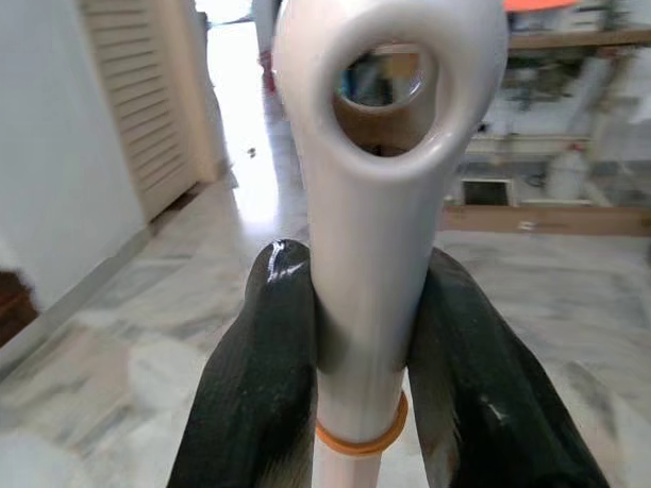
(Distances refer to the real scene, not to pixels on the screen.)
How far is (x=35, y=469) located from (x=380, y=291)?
3.848 feet

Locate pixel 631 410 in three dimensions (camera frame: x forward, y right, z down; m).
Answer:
(0.953, 0.672, 0.367)

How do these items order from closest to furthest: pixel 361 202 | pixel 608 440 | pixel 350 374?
pixel 361 202
pixel 350 374
pixel 608 440

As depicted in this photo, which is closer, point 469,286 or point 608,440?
point 469,286

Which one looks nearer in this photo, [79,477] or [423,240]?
[423,240]

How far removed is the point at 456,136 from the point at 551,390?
0.147 ft

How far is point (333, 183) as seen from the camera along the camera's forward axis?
0.205ft

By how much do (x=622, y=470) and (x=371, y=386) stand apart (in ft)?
3.47

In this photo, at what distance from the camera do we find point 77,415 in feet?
3.43

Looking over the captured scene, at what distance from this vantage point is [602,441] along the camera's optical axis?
90.8cm

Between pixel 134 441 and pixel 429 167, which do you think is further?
pixel 134 441

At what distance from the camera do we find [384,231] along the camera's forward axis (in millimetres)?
66

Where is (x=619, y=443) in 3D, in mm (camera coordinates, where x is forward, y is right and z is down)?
(903, 611, 416)

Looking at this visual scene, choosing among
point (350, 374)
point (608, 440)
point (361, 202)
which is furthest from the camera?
point (608, 440)

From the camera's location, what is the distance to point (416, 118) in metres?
0.07

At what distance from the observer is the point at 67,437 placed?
99.8 cm

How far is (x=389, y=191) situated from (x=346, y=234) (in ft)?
0.04

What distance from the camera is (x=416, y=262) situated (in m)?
0.07

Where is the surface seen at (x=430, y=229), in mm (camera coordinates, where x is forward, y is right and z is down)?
(77, 19, -3)

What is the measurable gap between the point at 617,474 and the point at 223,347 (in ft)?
3.52

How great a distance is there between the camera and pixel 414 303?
0.08 meters

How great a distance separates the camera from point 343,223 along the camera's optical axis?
6.7 centimetres

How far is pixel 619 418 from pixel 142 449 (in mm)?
1045
